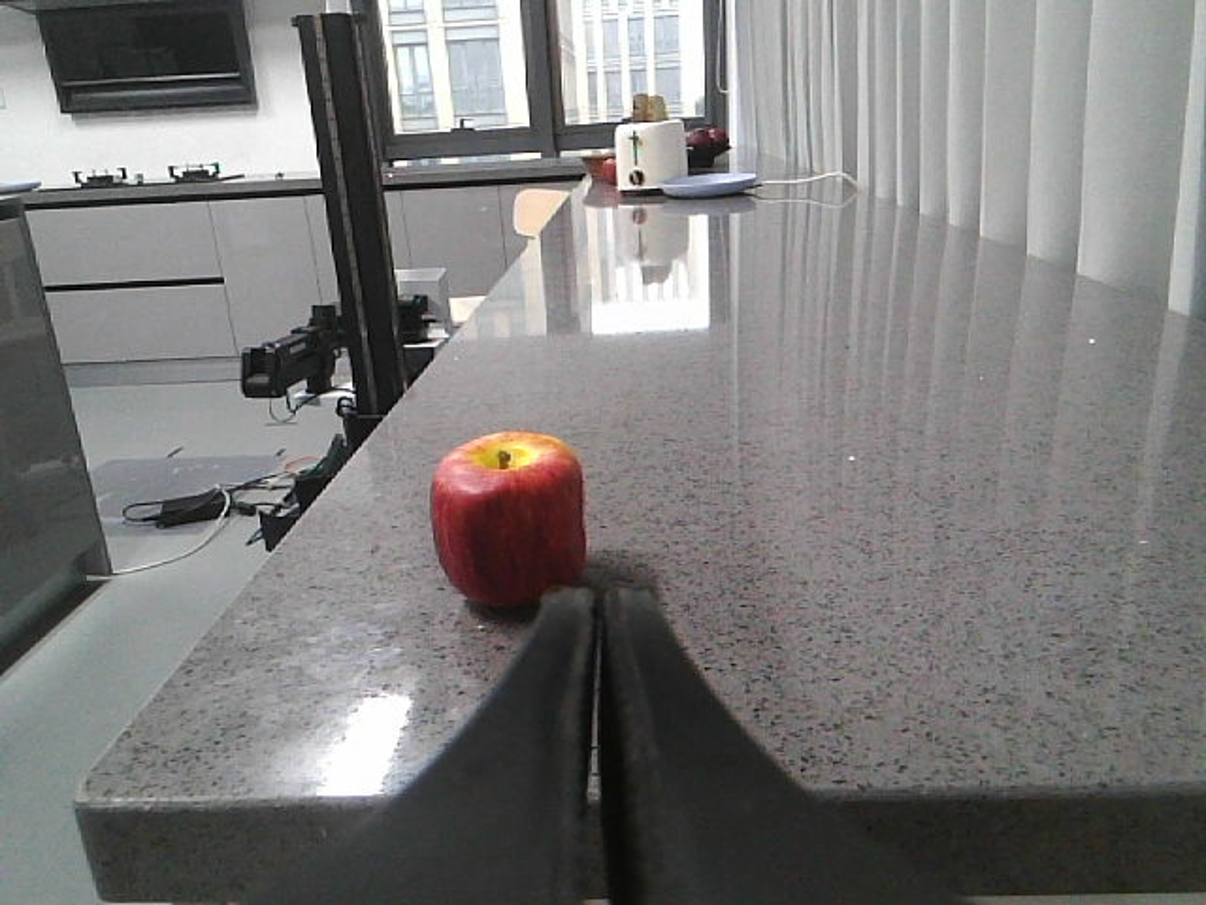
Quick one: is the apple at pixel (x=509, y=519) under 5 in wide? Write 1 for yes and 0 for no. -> 1
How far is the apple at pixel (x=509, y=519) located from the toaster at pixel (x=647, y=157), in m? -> 1.995 m
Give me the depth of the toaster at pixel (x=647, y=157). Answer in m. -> 2.240 m
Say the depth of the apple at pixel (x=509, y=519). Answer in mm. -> 370 mm
